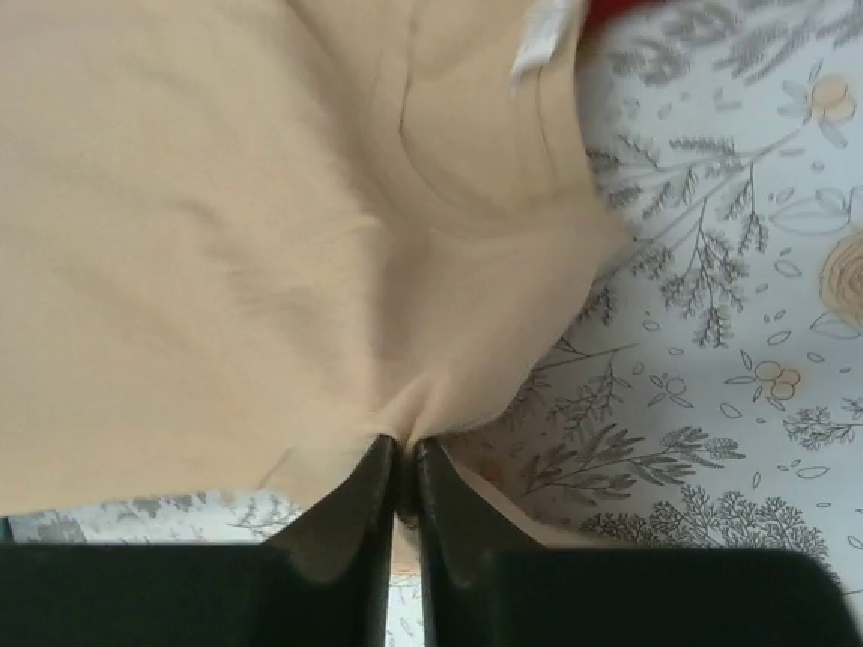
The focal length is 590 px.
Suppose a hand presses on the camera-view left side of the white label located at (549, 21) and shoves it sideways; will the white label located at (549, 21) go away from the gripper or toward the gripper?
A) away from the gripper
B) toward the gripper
A)
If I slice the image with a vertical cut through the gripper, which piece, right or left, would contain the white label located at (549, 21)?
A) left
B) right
B)
